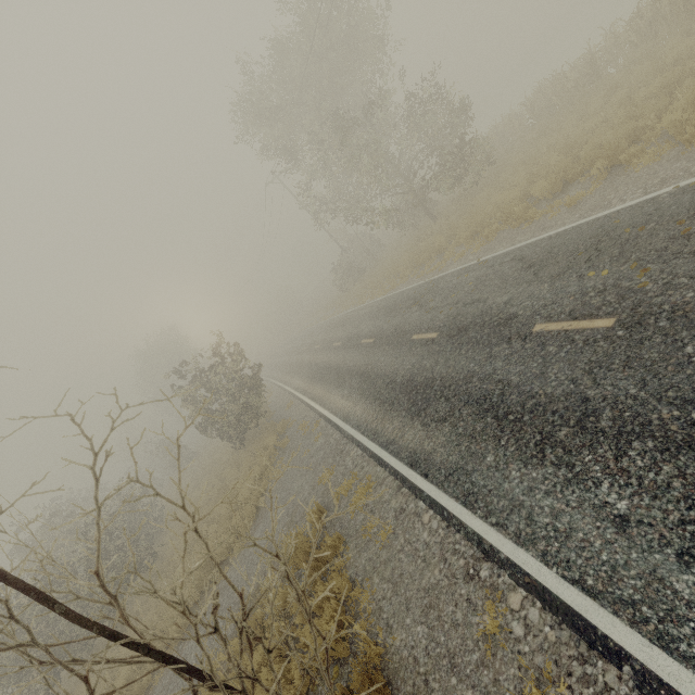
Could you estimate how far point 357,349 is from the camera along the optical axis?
51.9ft

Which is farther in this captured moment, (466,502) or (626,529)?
(466,502)

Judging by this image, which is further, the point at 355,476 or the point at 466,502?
the point at 355,476

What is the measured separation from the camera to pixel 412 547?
5.66 m

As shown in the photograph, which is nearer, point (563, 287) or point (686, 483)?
point (686, 483)

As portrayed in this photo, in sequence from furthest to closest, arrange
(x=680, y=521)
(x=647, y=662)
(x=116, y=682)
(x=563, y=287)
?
(x=116, y=682), (x=563, y=287), (x=680, y=521), (x=647, y=662)

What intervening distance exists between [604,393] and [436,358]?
4.61 m

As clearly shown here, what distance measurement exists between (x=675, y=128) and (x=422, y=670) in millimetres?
11598

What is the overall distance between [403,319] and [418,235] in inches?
489

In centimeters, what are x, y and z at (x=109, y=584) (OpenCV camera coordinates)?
(-1081, 1076, 1577)

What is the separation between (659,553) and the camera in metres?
3.11

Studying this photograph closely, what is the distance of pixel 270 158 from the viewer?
22.1 metres

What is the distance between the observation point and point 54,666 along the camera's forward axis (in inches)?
124

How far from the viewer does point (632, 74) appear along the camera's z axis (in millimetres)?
12883

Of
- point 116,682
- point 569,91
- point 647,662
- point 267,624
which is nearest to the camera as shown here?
point 647,662

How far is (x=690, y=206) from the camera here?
582 centimetres

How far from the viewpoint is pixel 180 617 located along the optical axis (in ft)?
36.5

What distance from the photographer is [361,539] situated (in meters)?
6.81

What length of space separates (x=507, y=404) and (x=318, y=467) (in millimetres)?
6686

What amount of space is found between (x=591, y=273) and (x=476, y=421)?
3.56 meters

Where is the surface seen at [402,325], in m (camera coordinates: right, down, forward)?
(2.08, -0.84, 13.19)
